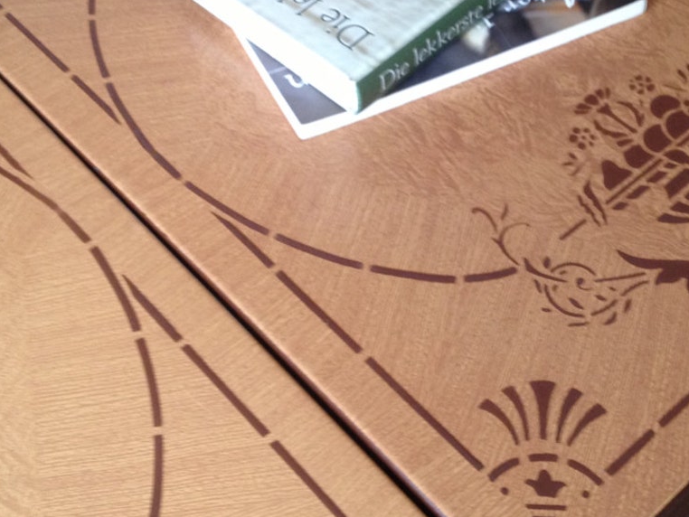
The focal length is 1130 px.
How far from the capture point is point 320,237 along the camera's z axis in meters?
0.71

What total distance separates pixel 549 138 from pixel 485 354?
171 mm

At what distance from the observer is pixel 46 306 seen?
702 millimetres

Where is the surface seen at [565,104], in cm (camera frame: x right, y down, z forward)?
(15, -11, 76)

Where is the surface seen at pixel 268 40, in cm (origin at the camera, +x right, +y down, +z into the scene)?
(-5, -15, 78)

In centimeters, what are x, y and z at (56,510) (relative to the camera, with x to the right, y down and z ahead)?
(-15, 13, 63)

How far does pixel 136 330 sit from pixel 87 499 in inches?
4.1

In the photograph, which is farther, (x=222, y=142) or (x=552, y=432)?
(x=222, y=142)

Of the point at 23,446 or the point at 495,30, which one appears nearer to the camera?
the point at 23,446

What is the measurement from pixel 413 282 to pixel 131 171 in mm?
207

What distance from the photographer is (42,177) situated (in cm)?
76

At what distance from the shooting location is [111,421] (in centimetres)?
66

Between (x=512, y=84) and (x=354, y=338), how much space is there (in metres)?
0.23

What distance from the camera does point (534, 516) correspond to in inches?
23.7

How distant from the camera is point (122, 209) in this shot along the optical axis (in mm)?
742

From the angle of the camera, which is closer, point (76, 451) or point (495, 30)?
point (76, 451)

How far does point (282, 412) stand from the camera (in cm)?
65

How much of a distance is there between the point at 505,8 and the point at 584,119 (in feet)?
0.36

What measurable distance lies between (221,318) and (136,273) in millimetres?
65

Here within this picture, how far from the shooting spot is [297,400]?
2.15ft

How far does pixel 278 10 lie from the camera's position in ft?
2.53
